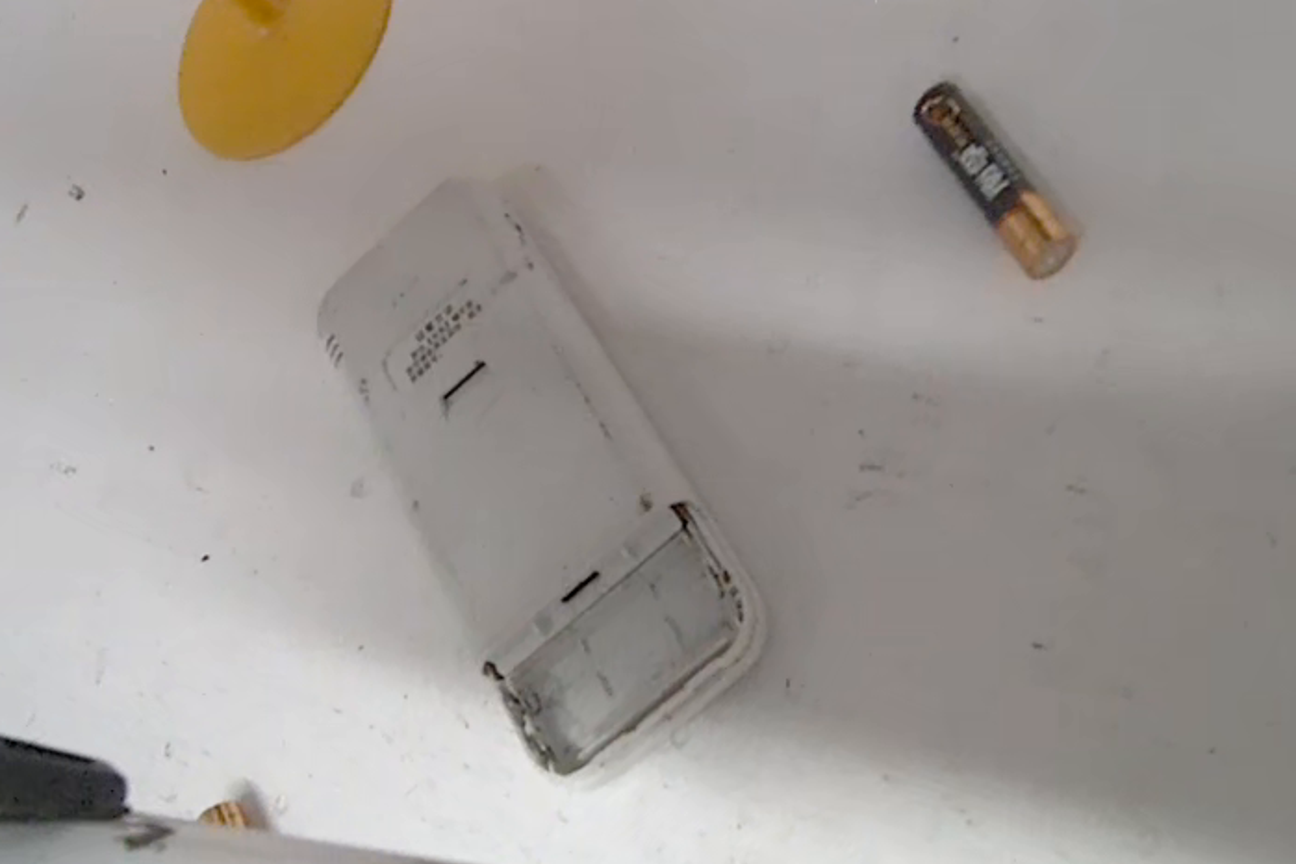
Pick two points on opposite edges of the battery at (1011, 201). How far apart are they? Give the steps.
True span ~ 4.4 cm
Opposite edges: (927, 91), (1062, 266)
Apparent span = sqrt((1062 - 927)**2 + (266 - 91)**2) = 221 px
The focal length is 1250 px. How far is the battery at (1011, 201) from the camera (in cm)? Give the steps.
Depth = focal length * true span / apparent span = 1250 * 4.4 / 221 = 24.9 cm
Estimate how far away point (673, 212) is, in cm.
27.8
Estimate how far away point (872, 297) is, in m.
0.250
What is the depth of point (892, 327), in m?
0.247
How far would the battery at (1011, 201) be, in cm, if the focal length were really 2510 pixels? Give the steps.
Depth = focal length * true span / apparent span = 2510 * 4.4 / 221 = 50.0 cm
